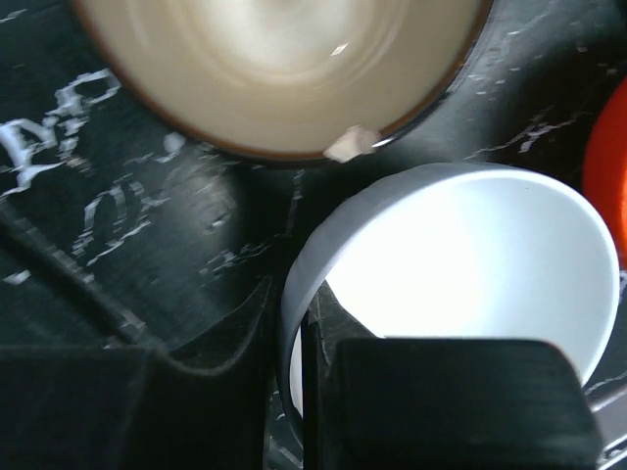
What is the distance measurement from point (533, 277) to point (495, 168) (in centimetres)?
5.8

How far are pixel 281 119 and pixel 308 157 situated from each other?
23mm

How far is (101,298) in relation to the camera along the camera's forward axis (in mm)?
175

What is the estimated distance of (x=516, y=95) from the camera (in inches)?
6.51

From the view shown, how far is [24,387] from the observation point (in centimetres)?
3.1

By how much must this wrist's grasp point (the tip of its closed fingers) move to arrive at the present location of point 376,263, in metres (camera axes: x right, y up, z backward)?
(0.034, 0.006, -0.011)

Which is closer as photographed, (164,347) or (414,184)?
(414,184)

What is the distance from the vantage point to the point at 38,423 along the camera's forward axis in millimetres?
30

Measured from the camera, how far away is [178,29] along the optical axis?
0.409 ft

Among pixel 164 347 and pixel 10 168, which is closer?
pixel 10 168

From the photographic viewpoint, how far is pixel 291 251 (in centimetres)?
17.7

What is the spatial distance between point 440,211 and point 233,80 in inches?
3.50

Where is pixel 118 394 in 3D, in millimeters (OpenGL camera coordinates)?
(-16, -13, -31)

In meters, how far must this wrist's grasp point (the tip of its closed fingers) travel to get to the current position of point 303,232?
0.032

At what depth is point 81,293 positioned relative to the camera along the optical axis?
17.4cm

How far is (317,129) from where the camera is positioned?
0.116 metres

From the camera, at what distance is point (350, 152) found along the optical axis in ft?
0.357

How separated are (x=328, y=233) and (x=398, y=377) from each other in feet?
0.271

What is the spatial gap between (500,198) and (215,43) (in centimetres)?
11.4

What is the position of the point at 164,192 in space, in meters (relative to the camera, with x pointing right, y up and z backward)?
(-0.064, 0.020, -0.163)

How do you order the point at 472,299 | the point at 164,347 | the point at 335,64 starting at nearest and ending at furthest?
the point at 335,64 < the point at 472,299 < the point at 164,347

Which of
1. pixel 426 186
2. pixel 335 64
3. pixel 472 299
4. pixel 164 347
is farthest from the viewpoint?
pixel 164 347

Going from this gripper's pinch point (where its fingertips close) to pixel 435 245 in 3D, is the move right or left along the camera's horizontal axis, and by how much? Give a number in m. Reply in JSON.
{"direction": "right", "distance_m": 0.057}

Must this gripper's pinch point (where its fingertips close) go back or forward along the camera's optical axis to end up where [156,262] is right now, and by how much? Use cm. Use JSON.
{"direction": "forward", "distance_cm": 2.3}

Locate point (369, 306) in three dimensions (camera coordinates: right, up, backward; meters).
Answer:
(0.024, -0.030, -0.167)

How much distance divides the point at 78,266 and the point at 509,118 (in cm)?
20.1

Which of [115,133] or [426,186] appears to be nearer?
[426,186]
